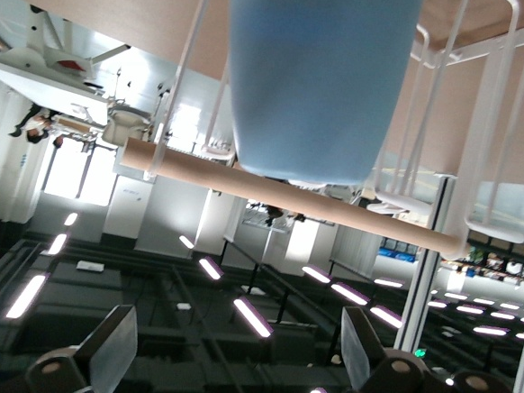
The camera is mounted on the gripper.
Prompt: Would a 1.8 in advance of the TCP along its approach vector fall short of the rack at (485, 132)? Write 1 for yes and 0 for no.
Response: 1

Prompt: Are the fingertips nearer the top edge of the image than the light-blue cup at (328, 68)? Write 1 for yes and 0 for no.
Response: 0

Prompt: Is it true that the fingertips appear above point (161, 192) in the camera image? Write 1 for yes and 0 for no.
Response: 0

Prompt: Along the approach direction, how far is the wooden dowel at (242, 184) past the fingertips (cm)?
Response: around 2.4 cm

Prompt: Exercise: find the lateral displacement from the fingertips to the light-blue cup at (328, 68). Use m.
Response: right: 0.040 m

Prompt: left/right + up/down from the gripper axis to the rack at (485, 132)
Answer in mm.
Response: right: 176 mm and up: 90 mm

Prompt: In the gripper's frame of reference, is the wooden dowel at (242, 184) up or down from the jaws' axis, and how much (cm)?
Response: up: 5.8 cm

